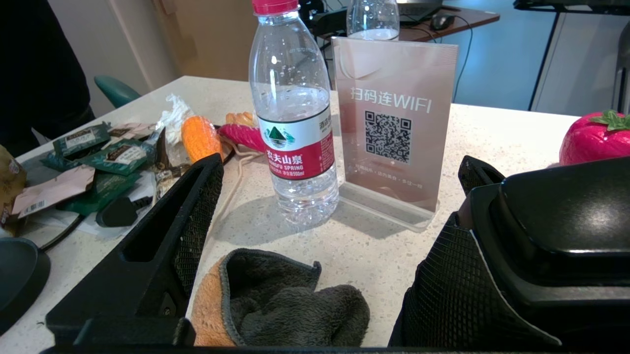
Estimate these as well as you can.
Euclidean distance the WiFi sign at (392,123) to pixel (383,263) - 0.120 m
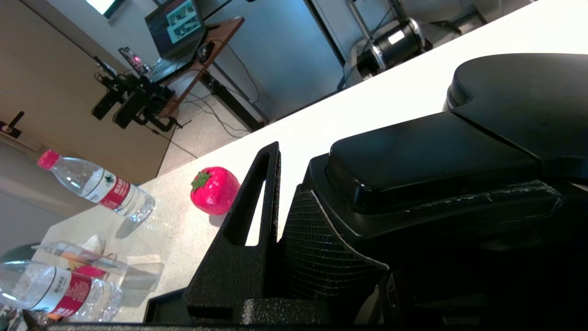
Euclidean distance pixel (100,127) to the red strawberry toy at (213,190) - 2.466 m
